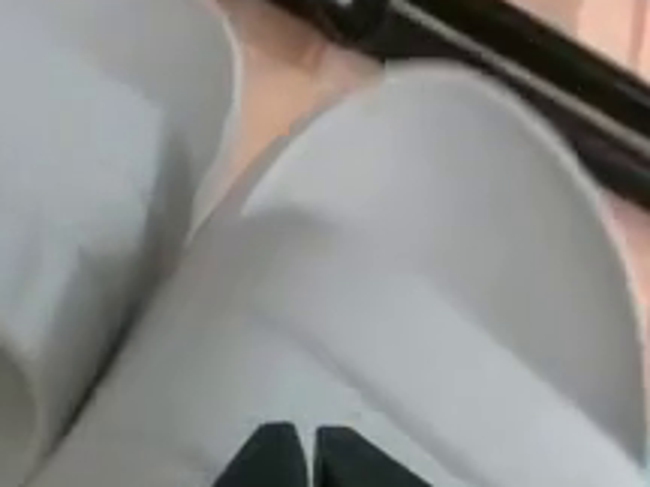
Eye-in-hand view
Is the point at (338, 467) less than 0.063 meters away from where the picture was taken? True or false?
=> False
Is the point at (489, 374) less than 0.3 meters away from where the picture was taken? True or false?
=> True
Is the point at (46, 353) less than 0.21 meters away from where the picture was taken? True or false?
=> True
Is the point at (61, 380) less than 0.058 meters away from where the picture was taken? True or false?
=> False
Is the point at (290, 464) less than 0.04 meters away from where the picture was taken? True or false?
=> False
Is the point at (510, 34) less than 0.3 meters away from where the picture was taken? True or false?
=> False
